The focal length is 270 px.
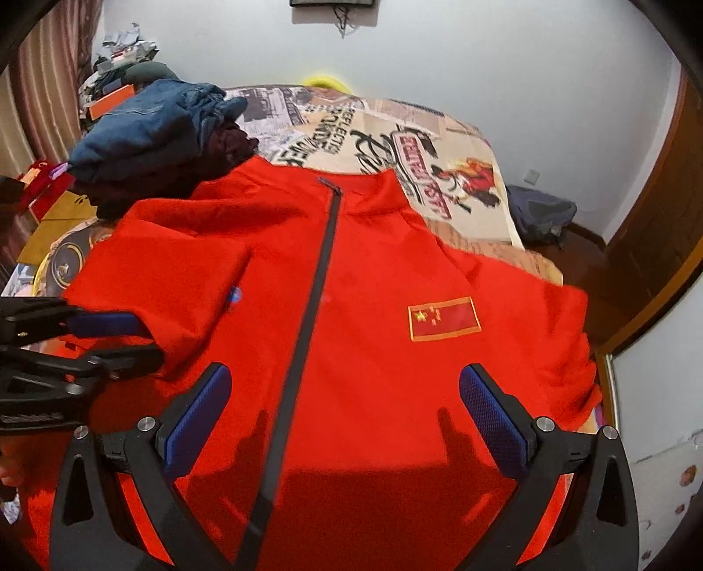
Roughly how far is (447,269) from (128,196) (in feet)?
1.414

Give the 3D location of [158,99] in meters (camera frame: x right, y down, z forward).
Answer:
(-0.311, -0.323, 0.291)

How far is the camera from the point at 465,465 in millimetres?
127

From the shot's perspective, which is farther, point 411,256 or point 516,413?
point 411,256

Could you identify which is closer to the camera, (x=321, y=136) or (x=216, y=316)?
(x=216, y=316)

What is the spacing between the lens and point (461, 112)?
42.41 inches

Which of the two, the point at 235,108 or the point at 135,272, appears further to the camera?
the point at 235,108

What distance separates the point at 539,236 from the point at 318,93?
1.227 metres

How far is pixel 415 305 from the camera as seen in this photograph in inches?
9.16

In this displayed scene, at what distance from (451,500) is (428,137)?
0.648 metres

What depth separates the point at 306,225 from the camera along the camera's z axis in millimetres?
293

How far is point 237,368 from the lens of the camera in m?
0.180

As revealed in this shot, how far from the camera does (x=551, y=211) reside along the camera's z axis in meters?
1.057

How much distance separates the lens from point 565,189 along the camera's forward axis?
1.191 meters

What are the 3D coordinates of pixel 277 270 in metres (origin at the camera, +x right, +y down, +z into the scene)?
(-0.064, -0.019, 0.258)

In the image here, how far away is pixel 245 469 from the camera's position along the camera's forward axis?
0.123 m

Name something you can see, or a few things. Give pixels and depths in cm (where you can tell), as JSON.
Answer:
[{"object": "red zip jacket", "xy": [373, 360], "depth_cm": 19.1}, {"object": "wooden door", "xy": [659, 228]}]

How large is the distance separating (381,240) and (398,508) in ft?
0.850
